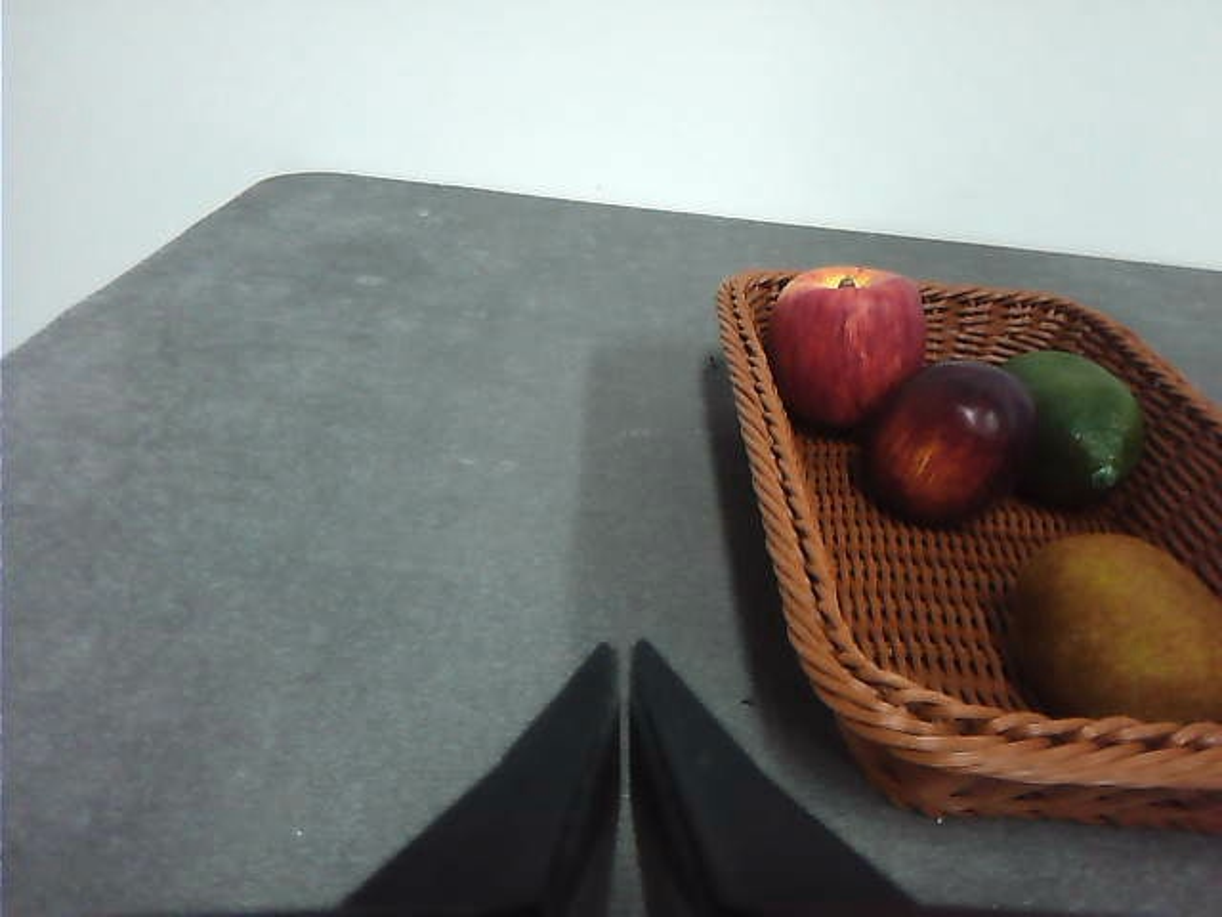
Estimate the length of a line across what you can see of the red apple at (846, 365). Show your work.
True span ≈ 6.9 cm
Edges: (846, 268), (846, 426)
Apparent span = 426 - 268 = 158 px
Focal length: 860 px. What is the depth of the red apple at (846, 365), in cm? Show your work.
Distance from the camera = focal length × true span / apparent span = 860 × 6.9 / 158 = 37.6 cm
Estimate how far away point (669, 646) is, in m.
0.286
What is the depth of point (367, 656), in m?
0.270
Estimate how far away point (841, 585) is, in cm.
30.6
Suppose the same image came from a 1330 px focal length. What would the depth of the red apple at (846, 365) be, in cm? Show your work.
Distance from the camera = focal length × true span / apparent span = 1330 × 6.9 / 158 = 58.1 cm
